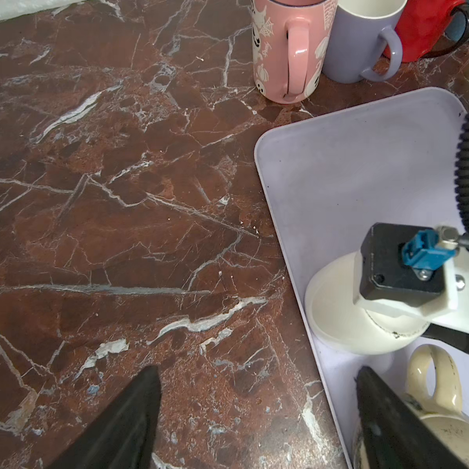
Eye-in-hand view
On a slide of this picture viewed from its printed side, which way from the handle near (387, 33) is the pink mug, right or left?
A. left
B. right
A
Sweeping sideways from the photo's centre, which direction gets you to the lavender rectangular tray near (355, 167) before you hit the edge, left or right?
A. right
B. left
A
Of the pink mug and the handle, how many sit further right in the photo than the handle: one or none?
A. none
B. one
A
